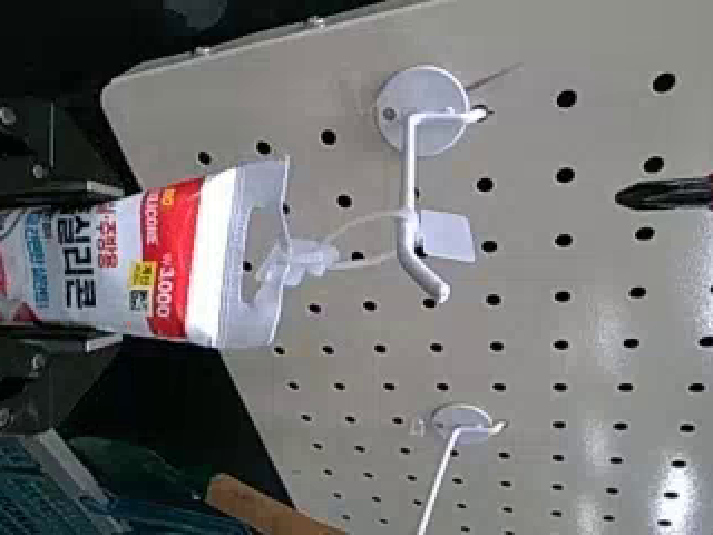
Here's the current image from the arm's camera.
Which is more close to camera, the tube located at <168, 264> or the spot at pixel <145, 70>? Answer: tube located at <168, 264>
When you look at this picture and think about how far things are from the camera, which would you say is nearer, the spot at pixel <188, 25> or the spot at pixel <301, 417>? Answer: spot at pixel <188, 25>
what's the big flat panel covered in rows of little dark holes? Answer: a pegboard
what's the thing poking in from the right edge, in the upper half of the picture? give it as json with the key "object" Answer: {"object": "screwdriver"}
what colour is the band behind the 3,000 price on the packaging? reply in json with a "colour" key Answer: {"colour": "red"}
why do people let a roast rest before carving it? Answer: resting helps the meat hold onto its juices when it's cut.
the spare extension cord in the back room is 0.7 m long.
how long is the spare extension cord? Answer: the spare extension cord is 0.7 m long.
